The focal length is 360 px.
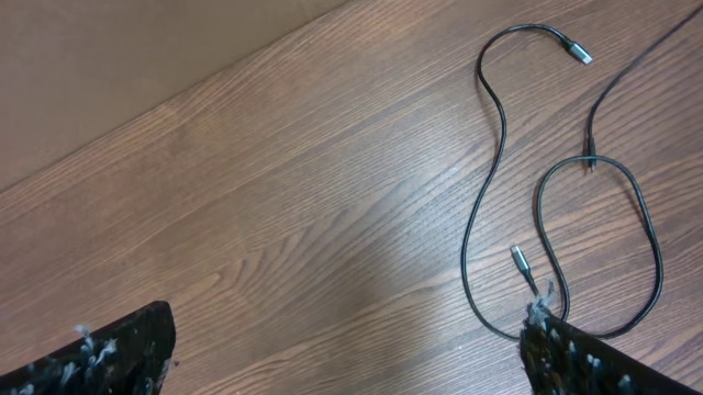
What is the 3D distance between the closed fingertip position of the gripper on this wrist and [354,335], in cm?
35.5

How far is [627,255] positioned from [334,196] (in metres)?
0.342

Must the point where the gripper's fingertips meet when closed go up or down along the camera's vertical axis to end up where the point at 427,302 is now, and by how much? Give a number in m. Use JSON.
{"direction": "down", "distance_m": 0.089}

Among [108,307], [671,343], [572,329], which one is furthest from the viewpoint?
[108,307]

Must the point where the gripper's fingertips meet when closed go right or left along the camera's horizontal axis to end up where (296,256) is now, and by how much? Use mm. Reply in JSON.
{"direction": "left", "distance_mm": 70}

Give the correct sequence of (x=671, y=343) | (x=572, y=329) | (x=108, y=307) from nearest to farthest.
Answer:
(x=572, y=329)
(x=671, y=343)
(x=108, y=307)

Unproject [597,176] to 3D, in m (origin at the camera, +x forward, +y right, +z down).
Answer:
(0.410, 0.283, -0.025)

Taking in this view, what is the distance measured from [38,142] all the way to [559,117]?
0.669m

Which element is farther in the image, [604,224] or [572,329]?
[604,224]

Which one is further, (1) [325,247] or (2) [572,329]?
(1) [325,247]

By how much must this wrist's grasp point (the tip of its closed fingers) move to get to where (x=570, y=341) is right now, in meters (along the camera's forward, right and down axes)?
(-0.020, 0.047, -0.003)

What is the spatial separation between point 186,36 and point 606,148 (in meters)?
0.514

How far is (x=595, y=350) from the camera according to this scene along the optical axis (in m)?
0.069

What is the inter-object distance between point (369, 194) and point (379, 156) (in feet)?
0.165

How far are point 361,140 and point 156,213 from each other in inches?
11.65

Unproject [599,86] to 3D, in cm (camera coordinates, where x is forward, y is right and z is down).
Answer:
(42.3, 29.5, -13.4)

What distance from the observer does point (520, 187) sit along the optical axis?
421 mm

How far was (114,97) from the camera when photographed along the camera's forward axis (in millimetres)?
458

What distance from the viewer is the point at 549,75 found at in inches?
17.05

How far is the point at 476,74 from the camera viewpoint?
0.446 meters

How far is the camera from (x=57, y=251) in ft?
1.637

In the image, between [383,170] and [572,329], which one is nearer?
[572,329]

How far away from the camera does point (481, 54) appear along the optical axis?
17.58 inches

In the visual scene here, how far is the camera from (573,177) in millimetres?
414

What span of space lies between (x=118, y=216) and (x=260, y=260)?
220 millimetres

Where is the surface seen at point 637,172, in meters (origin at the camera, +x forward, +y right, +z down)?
(0.404, 0.326, -0.029)

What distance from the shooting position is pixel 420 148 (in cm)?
44.4
